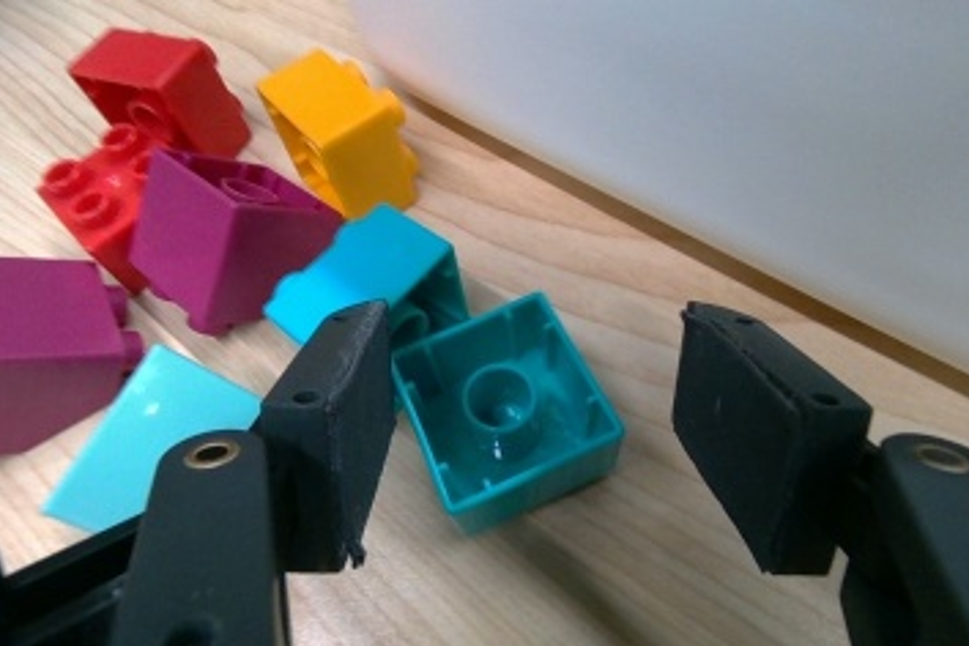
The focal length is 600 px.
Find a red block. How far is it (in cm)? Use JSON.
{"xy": [146, 75], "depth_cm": 14.8}
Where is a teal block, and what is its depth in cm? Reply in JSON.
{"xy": [179, 403], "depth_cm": 10.4}
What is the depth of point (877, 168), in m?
0.09
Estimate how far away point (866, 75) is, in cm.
7.8
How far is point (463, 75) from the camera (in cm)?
13.9
